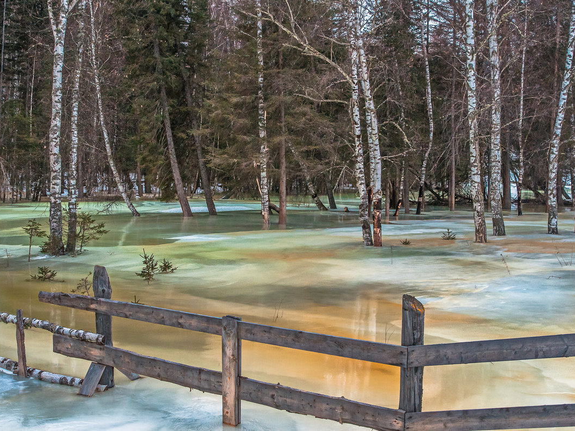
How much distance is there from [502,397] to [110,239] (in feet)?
58.1

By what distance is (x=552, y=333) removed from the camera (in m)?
8.34

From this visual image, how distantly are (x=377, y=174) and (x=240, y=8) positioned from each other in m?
12.4

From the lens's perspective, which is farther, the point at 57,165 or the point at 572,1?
the point at 572,1

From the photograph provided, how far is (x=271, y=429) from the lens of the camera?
5.27 metres

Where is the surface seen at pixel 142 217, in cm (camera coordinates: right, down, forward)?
(-877, 13, 3283)

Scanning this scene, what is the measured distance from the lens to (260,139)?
25678 mm

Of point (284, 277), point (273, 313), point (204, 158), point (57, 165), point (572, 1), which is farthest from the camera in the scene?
point (204, 158)

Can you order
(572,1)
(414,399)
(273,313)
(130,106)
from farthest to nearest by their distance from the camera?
1. (130,106)
2. (572,1)
3. (273,313)
4. (414,399)

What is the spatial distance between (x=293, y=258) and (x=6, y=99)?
45707mm

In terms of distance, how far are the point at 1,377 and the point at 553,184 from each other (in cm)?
1964

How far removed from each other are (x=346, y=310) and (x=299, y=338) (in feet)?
17.3

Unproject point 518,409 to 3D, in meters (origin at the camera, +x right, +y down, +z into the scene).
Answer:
(1.81, 1.52, 4.27)

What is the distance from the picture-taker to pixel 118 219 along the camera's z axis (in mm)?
31791

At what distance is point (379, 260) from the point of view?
1521 cm

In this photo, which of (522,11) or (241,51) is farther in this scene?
(241,51)

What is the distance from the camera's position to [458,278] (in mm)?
12597

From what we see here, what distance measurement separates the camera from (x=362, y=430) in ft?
17.6

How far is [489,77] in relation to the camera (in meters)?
29.6

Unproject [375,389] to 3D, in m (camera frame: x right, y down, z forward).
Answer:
(1.05, 2.08, 6.51)

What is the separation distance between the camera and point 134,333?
8.79 m

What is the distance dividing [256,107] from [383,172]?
887 cm

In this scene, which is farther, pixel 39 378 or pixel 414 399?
pixel 39 378
